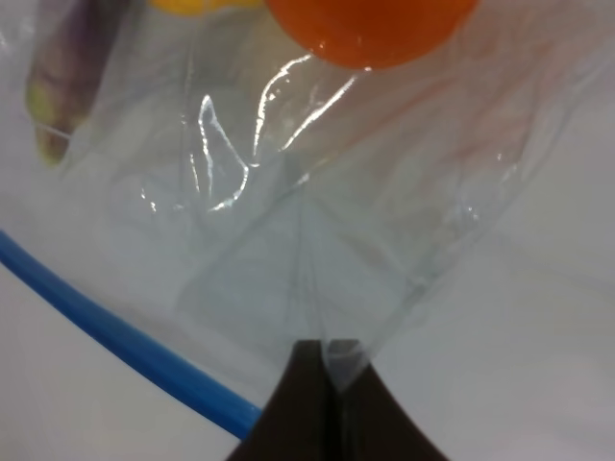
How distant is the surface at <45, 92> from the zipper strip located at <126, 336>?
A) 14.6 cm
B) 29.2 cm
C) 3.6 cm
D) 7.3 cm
A

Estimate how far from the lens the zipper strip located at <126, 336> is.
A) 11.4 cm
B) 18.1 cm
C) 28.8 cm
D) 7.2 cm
C

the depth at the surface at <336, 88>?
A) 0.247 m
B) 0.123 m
A

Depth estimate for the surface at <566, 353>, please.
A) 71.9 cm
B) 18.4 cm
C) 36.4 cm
B

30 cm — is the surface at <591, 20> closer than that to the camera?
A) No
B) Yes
B

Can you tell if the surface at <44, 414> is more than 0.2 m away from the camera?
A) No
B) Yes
B

